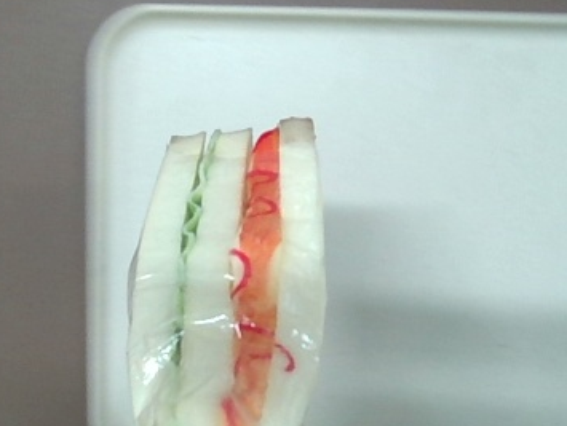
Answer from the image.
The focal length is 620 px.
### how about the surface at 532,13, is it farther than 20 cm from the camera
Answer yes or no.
Yes.

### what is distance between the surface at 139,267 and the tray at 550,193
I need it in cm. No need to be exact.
~26 cm

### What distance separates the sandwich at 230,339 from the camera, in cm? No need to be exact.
About 13 cm.

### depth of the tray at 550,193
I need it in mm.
Looks like 333 mm.

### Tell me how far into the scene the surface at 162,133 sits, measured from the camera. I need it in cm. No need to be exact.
Estimated at 35 cm.

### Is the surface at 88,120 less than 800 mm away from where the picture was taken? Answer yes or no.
Yes.

